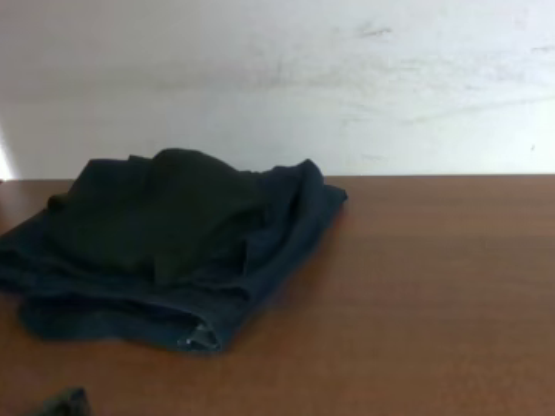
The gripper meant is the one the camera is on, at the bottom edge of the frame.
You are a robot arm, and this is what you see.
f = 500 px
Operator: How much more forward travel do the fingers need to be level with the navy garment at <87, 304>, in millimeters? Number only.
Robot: 254
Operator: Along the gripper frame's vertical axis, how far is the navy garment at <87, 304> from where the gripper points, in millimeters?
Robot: 147 down
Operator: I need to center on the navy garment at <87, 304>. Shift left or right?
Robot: left
